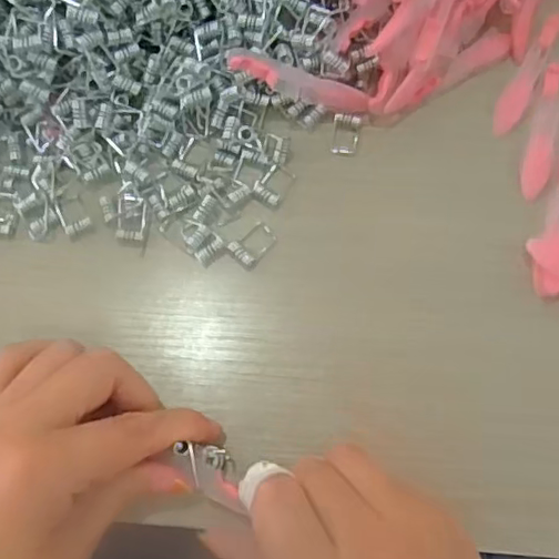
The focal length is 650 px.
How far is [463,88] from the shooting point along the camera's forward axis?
1.149 feet

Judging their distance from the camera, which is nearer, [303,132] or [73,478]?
[73,478]

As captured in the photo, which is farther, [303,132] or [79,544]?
[303,132]

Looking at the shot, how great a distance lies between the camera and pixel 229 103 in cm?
32.8

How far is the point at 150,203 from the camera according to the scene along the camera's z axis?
31.9cm

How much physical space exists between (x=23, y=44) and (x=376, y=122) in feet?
0.594

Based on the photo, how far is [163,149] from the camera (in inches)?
12.94

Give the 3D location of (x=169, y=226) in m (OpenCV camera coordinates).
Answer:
(-0.055, -0.026, 0.323)

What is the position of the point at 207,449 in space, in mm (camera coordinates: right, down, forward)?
(-30, 72, 280)

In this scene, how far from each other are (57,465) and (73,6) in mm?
206

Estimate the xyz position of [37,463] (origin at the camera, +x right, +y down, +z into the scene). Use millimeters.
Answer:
(-83, 63, 225)

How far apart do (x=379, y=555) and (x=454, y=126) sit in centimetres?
21.8

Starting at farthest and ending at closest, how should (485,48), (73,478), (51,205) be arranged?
1. (485,48)
2. (51,205)
3. (73,478)

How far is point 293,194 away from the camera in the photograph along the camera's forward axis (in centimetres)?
33.3

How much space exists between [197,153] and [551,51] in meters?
0.198

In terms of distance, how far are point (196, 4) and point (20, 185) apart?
0.129m

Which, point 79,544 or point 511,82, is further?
point 511,82

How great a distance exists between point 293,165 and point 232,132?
0.117 feet

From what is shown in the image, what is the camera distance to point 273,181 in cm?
33.2

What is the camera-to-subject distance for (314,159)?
0.336 m

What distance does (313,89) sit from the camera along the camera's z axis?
12.89 inches

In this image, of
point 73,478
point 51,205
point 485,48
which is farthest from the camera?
point 485,48

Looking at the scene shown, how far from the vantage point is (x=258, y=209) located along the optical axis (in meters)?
0.329
